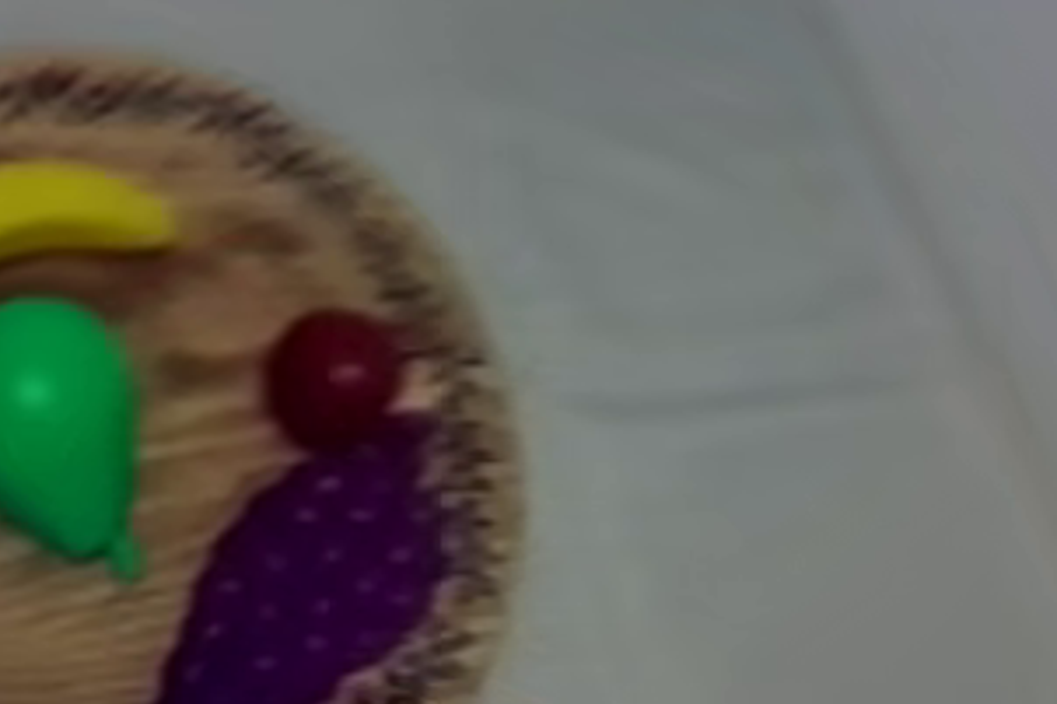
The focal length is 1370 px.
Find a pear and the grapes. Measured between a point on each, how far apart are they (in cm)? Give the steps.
Pear: at (40, 425), depth ~ 37.2 cm
Grapes: at (299, 593), depth ~ 38.9 cm
Offset across the image ~ 9.1 cm
Depth offset = 38.9 - 37.2 = 1.7 cm
Straight-line distance = sqrt(offset across the image**2 + depth offset**2) = sqrt(9.1**2 + 1.7**2) = 9.3 cm
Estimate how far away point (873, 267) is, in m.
0.61
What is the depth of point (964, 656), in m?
0.55
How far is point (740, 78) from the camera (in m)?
0.61
